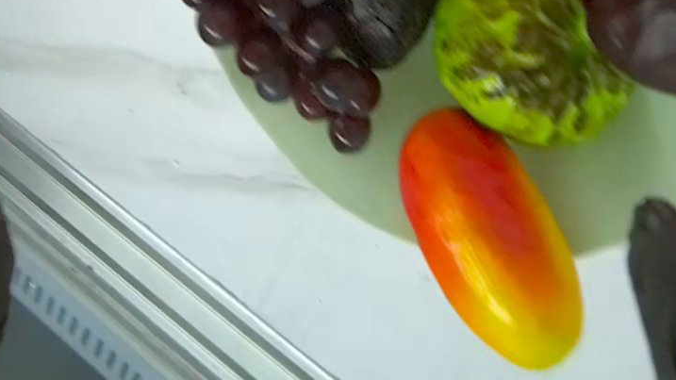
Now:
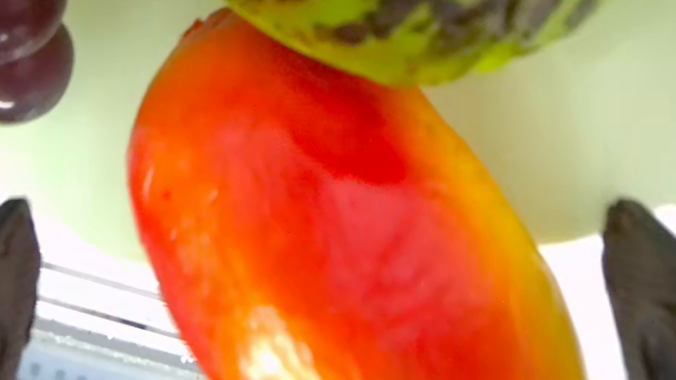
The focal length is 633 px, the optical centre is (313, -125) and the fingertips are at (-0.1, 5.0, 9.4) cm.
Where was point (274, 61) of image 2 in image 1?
[466, 124]
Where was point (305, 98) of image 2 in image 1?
[476, 138]
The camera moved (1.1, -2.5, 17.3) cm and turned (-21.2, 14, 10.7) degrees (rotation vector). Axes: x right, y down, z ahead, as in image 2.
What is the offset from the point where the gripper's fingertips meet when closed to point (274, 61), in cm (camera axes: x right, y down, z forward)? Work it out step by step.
Match in image 1: (466, 124)
Lens distortion: small, but non-square pixels can throw off triangulation
Depth ≈ 7.9 cm
Right of the camera = (x − centre x) × depth / focal length = (274 − 313) × 7.9 / 633 = -0.5 cm
Down from the camera = (y − centre y) × depth / focal length = (61 − (-125)) × 7.9 / 633 = 2.3 cm
From the fingertips = (right, down, depth) − fingertips = (-0.5, 2.3, 7.9) − (-0.1, 5.0, 9.4) = (-0.4, -2.7, -1.5) cm
Is that point where the fingertips would close? no
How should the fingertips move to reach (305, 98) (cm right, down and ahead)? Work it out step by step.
Match in image 1: (476, 138)
Lens distortion: small, but non-square pixels can throw off triangulation
Depth ≈ 7.7 cm
Right of the camera ≈ -0.1 cm
Down from the camera ≈ 2.5 cm
From the fingertips = (right, down, depth) − fingertips = (-0.1, 2.5, 7.7) − (-0.1, 5.0, 9.4) = (0.0, -2.5, -1.7) cm
Is that point where the fingertips would close? no
